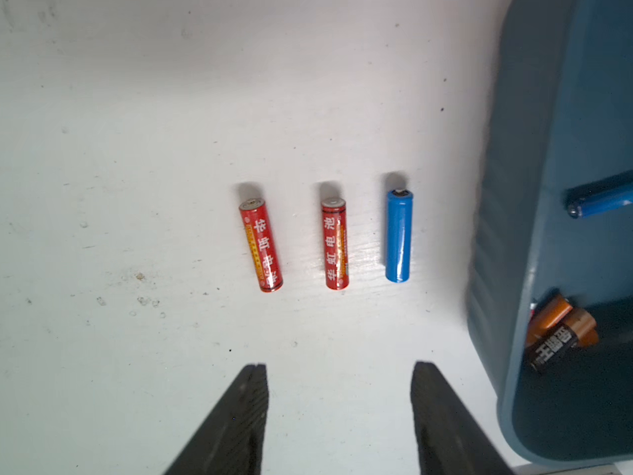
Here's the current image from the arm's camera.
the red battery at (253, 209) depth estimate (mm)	165
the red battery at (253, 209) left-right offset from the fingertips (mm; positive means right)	-45
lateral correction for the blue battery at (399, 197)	right
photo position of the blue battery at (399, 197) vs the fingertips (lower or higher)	higher
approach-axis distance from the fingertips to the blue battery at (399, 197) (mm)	89
